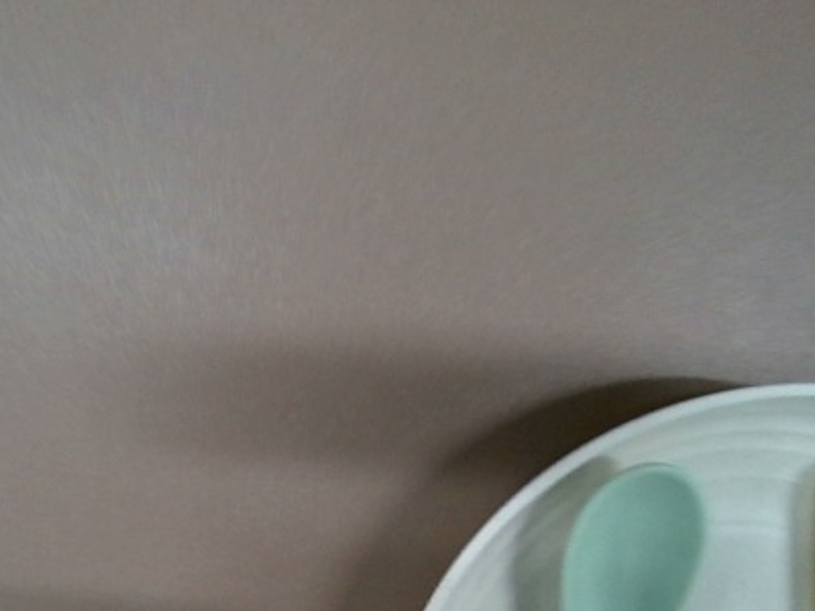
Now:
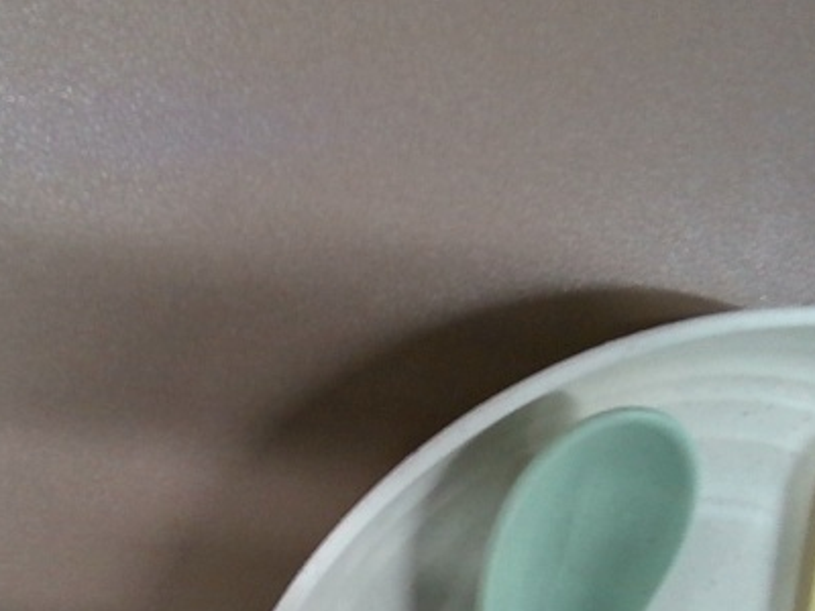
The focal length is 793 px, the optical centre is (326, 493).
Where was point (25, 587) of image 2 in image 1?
[250, 607]
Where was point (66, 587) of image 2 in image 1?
[276, 605]
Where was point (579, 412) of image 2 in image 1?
[619, 466]
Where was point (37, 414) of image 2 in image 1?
[256, 491]
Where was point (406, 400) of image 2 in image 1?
[499, 463]
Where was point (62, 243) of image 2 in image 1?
[268, 382]
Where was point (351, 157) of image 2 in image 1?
[449, 309]
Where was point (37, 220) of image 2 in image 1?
[253, 370]
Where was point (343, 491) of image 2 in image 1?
[460, 529]
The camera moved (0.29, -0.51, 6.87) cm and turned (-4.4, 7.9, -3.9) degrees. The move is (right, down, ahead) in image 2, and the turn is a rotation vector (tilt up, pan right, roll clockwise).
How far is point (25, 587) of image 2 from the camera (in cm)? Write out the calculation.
Same point in image 1: (250, 607)
Lens distortion: small
With the camera's turn undone = (250, 607) rotated by (4.4, -7.9, 3.9) degrees = (133, 538)
Shift in x = 133 − 25 = 108 px
Pixels from centre = 133 − 326 = -193 px
Depth = (focal length × move right − pixels from centre × move ahead) / shift = (793 × 0.29 − (-193) × 6.87) / 108 = (229.97 − (-1325.91)) / 108 = 1555.88 / 108 = 14.4 cm
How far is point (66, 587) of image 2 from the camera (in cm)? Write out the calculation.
Same point in image 1: (276, 605)
Lens distortion: small
With the camera's turn undone = (276, 605) rotated by (4.4, -7.9, 3.9) degrees = (160, 537)
Shift in x = 160 − 66 = 94 px
Pixels from centre = 160 − 326 = -166 px
Depth = (focal length × move right − pixels from centre × move ahead) / shift = (793 × 0.29 − (-166) × 6.87) / 94 = (229.97 − (-1140.42)) / 94 = 1370.39 / 94 = 14.6 cm
